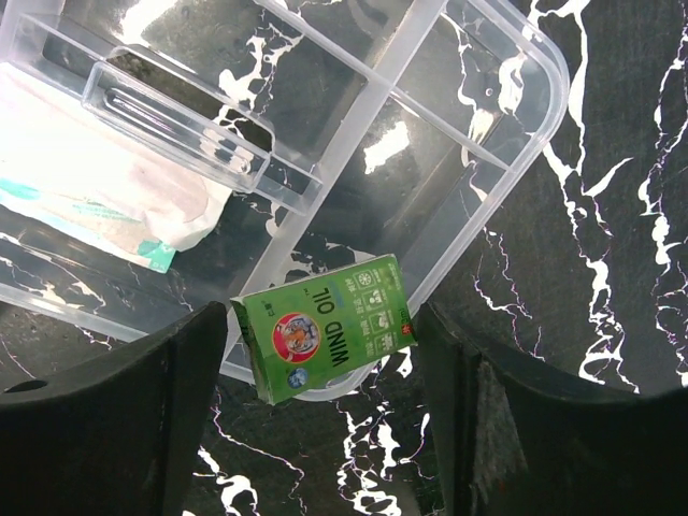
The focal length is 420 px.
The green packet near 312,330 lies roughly 2.3 cm from the fingertips.
